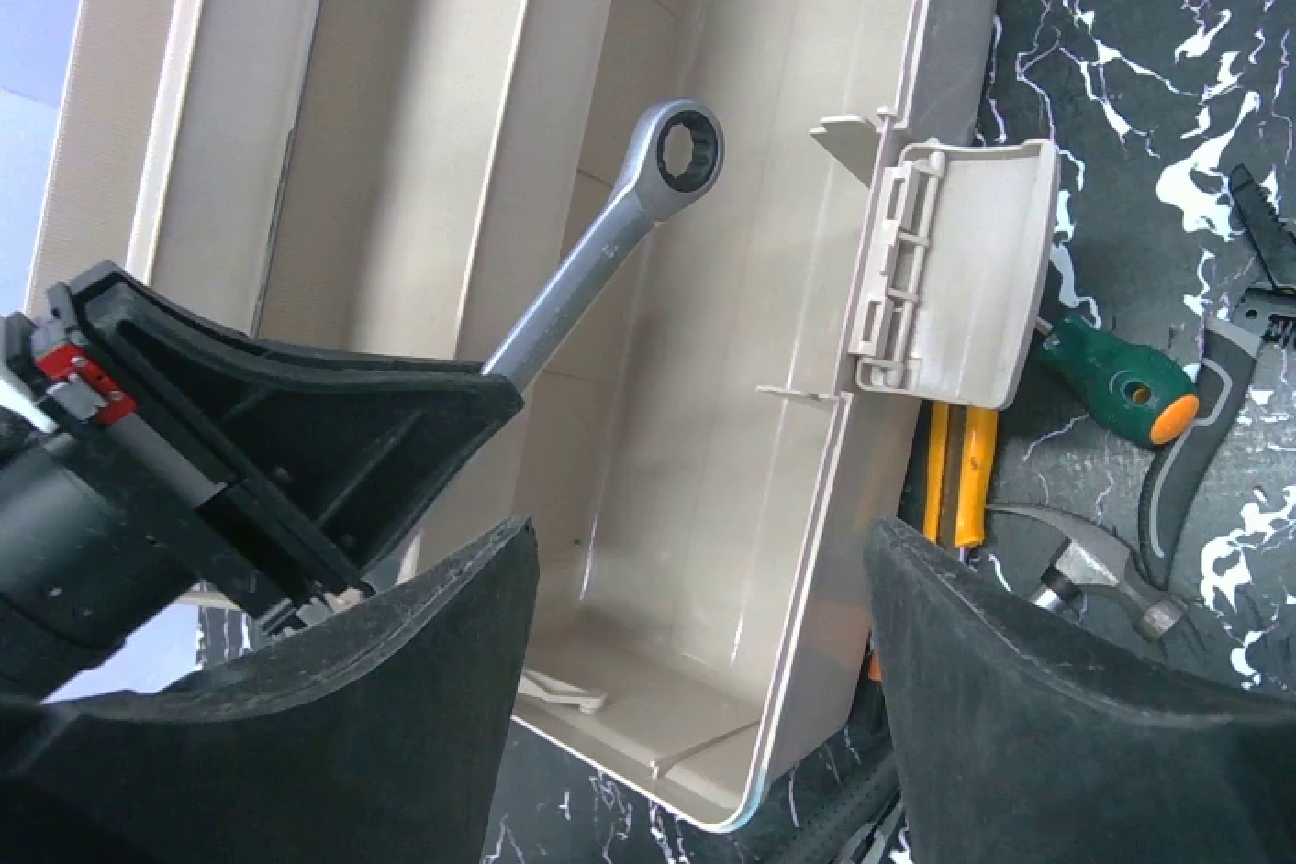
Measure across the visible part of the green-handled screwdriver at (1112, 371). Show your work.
Physical size ≈ 3.0 cm
Edges: (1091, 414), (1127, 342)
Size in the image = √((1127 - 1091)² + (414 - 342)²) = 80 px
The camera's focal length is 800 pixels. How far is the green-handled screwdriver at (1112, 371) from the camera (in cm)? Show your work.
Distance from the camera = focal length × physical size / size in the image = 800 × 3.0 / 80 = 30.0 cm
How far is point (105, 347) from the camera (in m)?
0.180
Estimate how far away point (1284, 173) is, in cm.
29.9
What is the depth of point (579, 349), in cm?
45.0
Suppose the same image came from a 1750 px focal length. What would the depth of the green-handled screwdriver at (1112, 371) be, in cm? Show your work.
Distance from the camera = focal length × physical size / size in the image = 1750 × 3.0 / 80 = 65.6 cm
